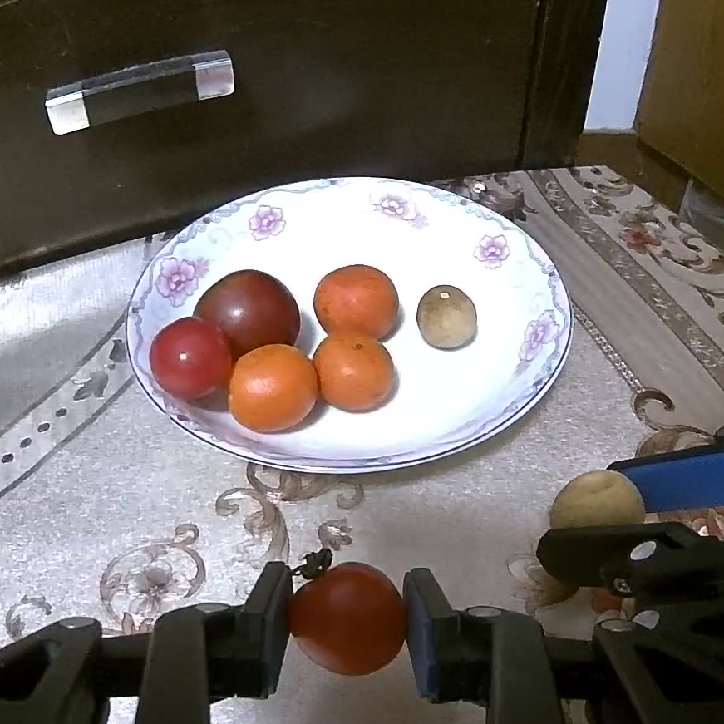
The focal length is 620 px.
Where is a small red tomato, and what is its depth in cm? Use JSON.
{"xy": [188, 352], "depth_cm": 20.4}
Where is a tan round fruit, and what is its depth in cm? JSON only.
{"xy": [594, 499], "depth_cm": 16.9}
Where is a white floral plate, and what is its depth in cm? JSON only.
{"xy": [428, 236], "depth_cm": 29.7}
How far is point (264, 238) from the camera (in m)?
0.30
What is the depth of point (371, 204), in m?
0.30
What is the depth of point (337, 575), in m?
0.14
